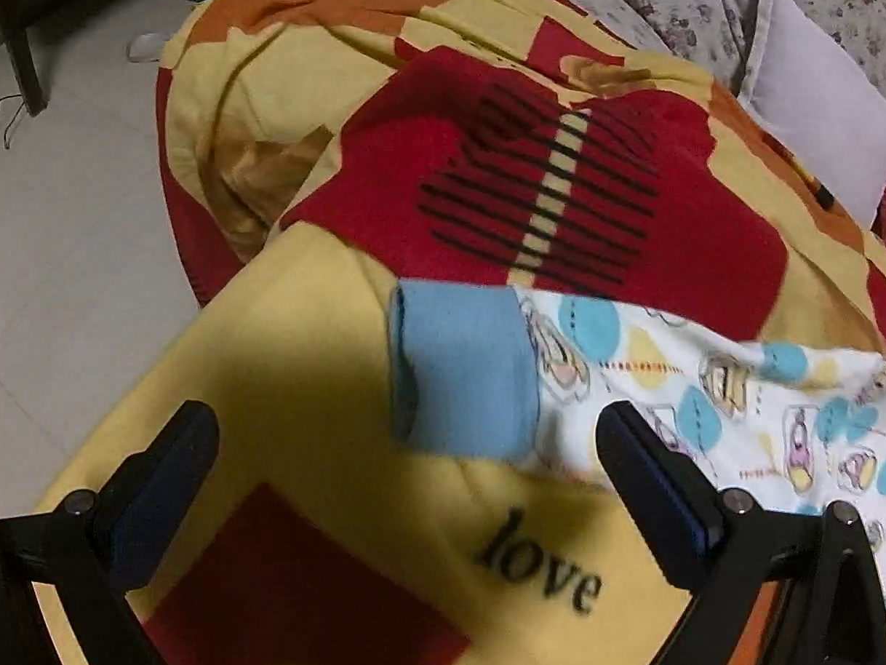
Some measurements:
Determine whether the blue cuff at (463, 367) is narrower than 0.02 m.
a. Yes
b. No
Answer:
b. No
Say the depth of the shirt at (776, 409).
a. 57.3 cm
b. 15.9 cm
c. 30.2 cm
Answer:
b. 15.9 cm
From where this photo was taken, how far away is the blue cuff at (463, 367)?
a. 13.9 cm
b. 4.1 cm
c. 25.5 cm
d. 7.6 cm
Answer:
a. 13.9 cm
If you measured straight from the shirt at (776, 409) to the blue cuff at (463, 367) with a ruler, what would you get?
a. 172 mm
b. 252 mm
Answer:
a. 172 mm
